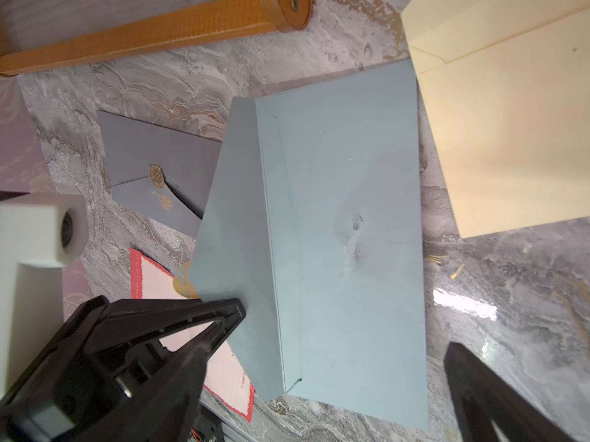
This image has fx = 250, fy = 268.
Q1. Suppose the grey envelope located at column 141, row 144 gets nudged to the right in the picture; would it end up more centred?
1. yes
2. no
A1. 1

Q2. If an object at the centre and the grey envelope were listed from left to right, would the grey envelope be listed before or after the centre object?
1. after
2. before
A2. 2

